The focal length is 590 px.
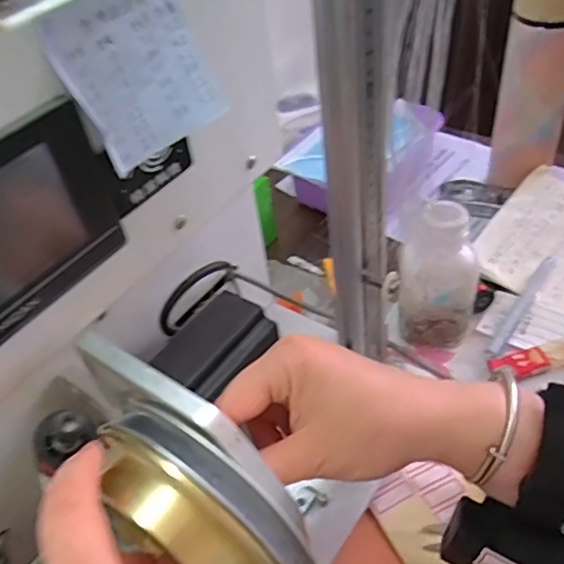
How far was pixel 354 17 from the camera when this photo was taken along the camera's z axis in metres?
0.277

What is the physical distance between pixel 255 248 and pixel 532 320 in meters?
0.255

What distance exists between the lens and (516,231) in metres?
0.573

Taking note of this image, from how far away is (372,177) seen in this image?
0.358 metres

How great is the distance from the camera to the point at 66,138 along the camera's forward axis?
0.881 ft

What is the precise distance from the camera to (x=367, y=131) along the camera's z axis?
0.324 meters

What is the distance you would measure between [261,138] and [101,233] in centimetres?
13.4

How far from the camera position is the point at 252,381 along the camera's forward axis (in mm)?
289

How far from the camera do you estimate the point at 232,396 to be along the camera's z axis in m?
0.289

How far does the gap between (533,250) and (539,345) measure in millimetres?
105

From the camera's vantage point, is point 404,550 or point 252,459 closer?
point 252,459

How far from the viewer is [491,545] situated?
0.296 m

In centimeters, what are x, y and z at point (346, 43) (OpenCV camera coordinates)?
(3.1, -11.5, 28.5)

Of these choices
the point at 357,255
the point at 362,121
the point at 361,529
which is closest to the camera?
the point at 362,121

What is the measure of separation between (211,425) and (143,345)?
0.175m

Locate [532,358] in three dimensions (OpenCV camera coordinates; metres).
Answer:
(0.210, 0.064, 0.489)

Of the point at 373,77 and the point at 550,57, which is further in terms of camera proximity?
the point at 550,57

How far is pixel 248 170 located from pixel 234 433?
19.5 centimetres

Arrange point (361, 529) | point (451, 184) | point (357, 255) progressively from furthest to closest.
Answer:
point (451, 184) > point (361, 529) > point (357, 255)

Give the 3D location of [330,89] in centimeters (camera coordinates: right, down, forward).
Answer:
(2.5, -9.9, 30.1)

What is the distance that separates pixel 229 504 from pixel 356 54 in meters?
0.217

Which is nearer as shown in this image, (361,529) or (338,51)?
(338,51)

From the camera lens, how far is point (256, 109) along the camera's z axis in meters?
0.362
